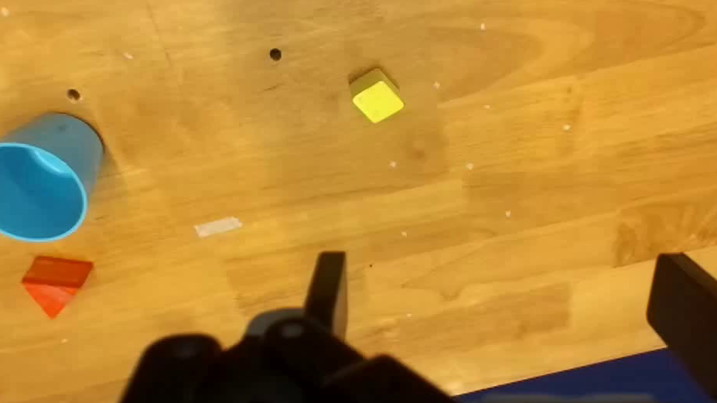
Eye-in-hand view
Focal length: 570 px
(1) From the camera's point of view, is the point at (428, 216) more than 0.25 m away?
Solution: yes
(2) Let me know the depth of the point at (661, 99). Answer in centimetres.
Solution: approx. 48.4 cm
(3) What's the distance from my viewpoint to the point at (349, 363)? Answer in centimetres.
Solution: approx. 9.7 cm
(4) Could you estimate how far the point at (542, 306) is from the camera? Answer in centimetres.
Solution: approx. 59.0 cm
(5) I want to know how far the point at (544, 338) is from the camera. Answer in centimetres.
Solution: approx. 61.3 cm
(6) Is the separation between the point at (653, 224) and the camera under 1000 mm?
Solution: yes
